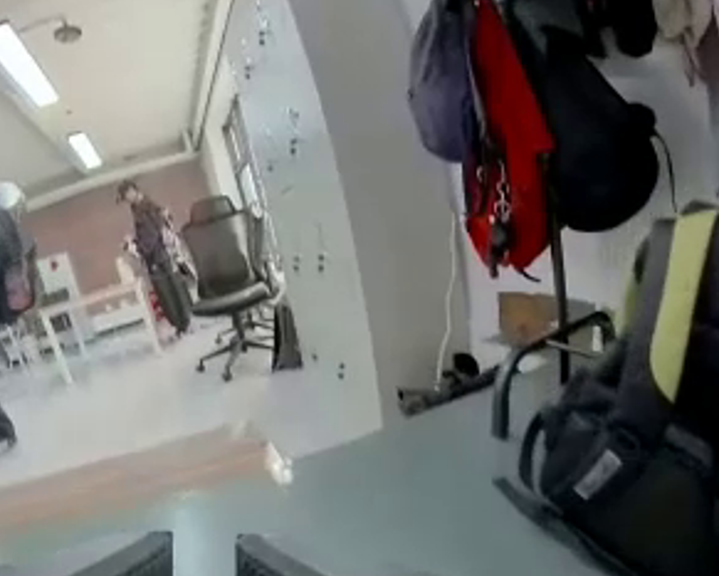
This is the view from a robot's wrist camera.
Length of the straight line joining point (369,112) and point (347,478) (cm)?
About 111.0cm.
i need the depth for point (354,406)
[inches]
About 60.6in.
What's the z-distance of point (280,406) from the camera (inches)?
About 68.4in.
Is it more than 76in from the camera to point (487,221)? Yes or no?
No.
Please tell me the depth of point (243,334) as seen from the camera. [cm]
About 246.7cm.
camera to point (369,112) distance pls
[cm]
About 126.8cm.
